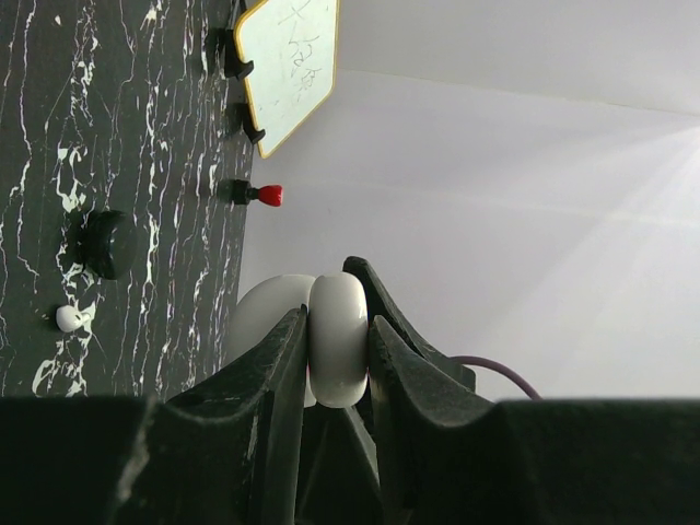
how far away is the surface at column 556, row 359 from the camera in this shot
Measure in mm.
815 millimetres.
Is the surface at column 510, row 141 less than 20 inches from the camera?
No.
